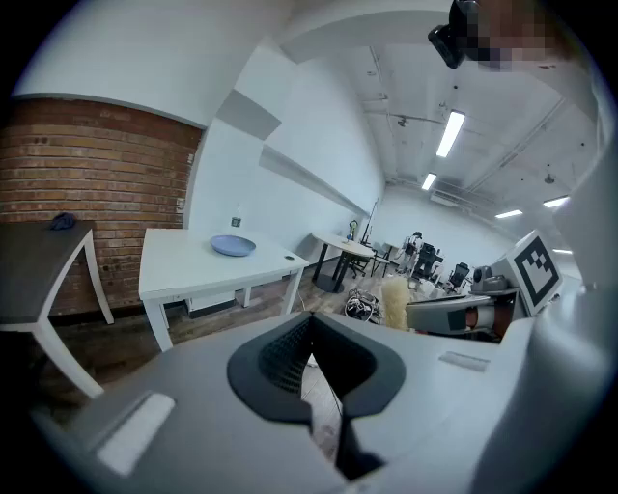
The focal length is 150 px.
Operator: Judging from the image, how far is the plate at (x=234, y=245) from the spot at (x=196, y=137) (cm)?
Robot: 81.3 cm
Operator: Judging from the image, how far is the spot at (x=182, y=166) from the spot at (x=271, y=176) (cm)?
Robot: 79.8 cm
Operator: Judging from the image, how far is the spot at (x=239, y=213) from the spot at (x=182, y=295) (cm)?
Robot: 67.3 cm
Operator: Judging from the image, how far is the spot at (x=361, y=115) from the spot at (x=224, y=226) (cm)?
Robot: 273.2 cm
Operator: Is it more than 55 cm from the camera to the spot at (x=271, y=176)?
Robot: Yes
Operator: What's the depth of the plate at (x=234, y=245) in this frame (cm)?
Robot: 77.4 cm
Operator: Can you tell how far the spot at (x=182, y=295) is from the camera (cm)?
Robot: 37.4 cm
Operator: Could you estimate how far the spot at (x=182, y=166) is from the camera (cm)?
Robot: 72.7 cm
